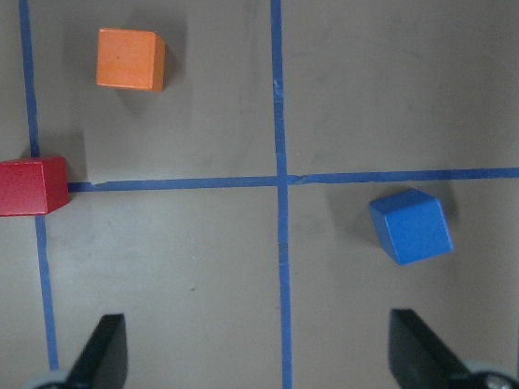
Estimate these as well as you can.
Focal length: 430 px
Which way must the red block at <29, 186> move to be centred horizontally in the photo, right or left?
Right
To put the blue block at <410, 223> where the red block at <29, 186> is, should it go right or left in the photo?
Left
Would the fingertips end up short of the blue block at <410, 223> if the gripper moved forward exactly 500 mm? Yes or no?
No
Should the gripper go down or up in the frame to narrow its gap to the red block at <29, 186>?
Up
